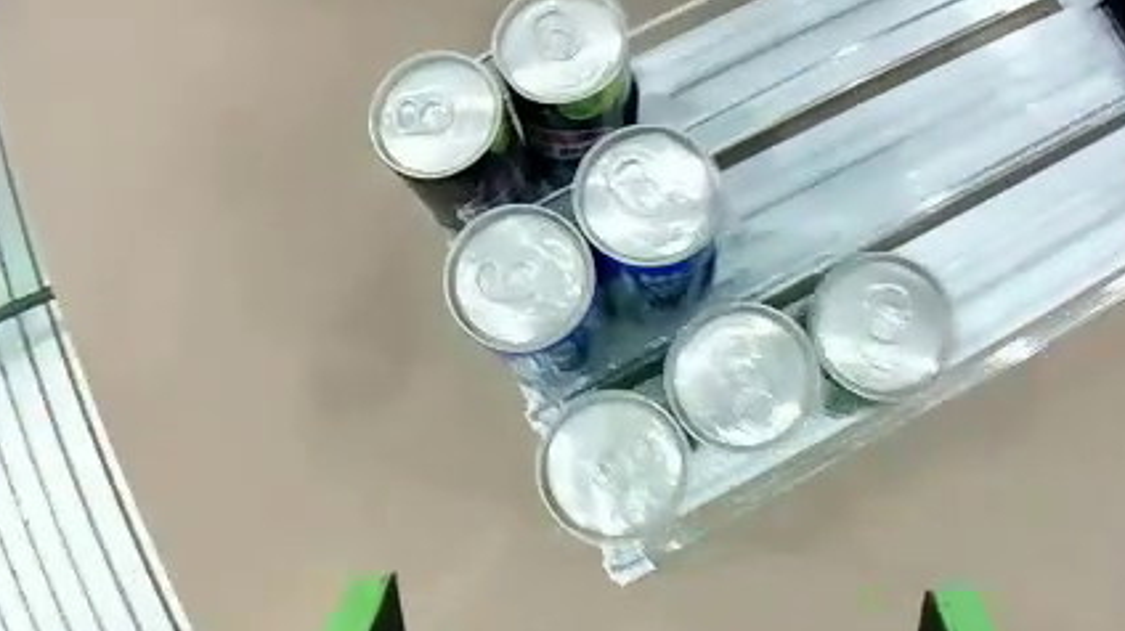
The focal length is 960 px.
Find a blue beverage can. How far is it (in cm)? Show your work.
Position in the image: (648, 189)
Edges: (577, 220), (717, 220)
Size in pixels = 717 - 577 = 140 px
True size: about 4.9 cm
Depth = focal length * true size / size in pixels = 960 * 4.9 / 140 = 33.6 cm
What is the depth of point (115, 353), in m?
0.472
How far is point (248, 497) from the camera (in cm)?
46.1
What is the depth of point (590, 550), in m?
0.453
